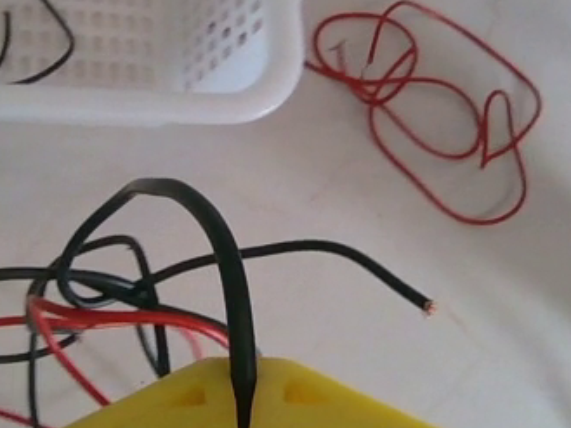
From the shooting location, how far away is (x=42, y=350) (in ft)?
1.048

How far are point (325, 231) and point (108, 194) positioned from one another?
0.402 ft

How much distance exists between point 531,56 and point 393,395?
0.858 feet

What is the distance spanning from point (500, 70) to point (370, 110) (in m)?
0.113

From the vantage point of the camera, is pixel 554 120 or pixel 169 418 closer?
pixel 169 418

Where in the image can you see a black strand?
(221, 250)

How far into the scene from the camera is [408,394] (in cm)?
38.4

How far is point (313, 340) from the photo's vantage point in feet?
1.221

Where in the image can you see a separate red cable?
(434,103)

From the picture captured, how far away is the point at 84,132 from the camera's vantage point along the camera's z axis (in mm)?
355

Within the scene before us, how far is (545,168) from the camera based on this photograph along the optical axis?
0.462 m

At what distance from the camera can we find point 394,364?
1.265ft

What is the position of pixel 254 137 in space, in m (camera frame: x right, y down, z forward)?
(-0.018, -0.044, 0.391)

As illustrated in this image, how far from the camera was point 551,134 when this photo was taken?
0.473 m

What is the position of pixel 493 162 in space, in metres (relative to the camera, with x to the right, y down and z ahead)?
(0.133, -0.034, 0.449)

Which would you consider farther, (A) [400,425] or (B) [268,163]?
(B) [268,163]

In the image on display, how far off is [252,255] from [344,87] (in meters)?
0.126

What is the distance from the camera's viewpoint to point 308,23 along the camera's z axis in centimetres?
42.6

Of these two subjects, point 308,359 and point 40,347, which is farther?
point 308,359
